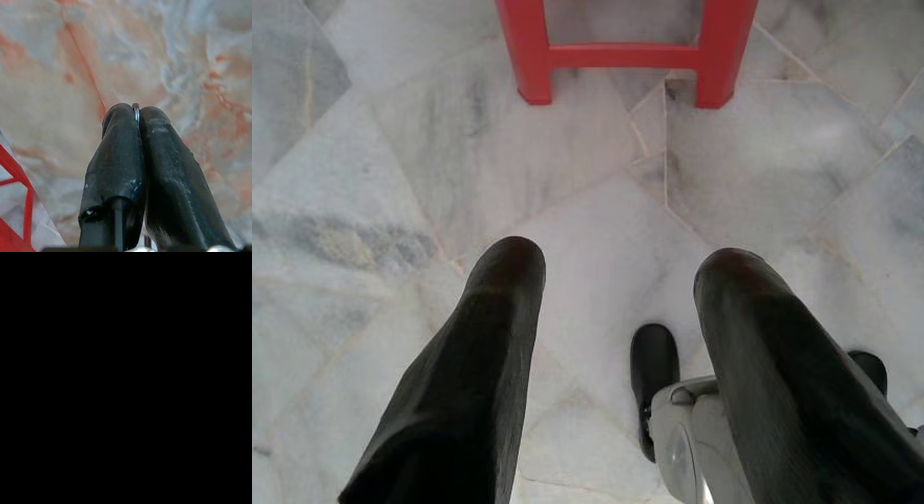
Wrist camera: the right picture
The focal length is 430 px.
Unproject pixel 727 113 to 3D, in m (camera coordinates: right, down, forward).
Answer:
(0.213, -0.210, 0.655)

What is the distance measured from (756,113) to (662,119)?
0.477ft

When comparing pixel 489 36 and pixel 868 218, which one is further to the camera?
pixel 489 36

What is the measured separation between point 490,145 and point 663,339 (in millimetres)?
402

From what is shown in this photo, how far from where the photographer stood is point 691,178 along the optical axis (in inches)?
25.53

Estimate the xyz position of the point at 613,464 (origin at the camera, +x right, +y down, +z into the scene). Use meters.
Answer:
(0.033, 0.311, 0.616)

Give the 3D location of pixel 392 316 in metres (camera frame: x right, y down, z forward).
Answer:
(-0.310, 0.105, 0.665)

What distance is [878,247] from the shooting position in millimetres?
622

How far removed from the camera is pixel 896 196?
62.6 cm

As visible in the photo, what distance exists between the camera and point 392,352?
25.92 inches

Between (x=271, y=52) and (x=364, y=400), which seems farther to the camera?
(x=271, y=52)

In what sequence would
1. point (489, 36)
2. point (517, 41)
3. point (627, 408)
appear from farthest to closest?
point (489, 36) → point (627, 408) → point (517, 41)

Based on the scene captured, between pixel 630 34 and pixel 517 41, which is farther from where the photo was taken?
pixel 630 34

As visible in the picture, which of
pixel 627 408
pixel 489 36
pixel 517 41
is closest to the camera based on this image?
pixel 517 41

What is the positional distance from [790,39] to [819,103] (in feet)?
0.37

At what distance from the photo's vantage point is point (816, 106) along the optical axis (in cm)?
64.7

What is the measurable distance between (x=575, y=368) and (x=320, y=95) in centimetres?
62.7

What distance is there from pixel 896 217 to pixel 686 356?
14.66 inches

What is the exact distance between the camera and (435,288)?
0.66 meters

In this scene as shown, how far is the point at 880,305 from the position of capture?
0.61 meters

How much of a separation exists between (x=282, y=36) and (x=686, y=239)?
0.78m

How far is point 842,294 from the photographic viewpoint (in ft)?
2.04

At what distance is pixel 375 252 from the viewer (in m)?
0.68
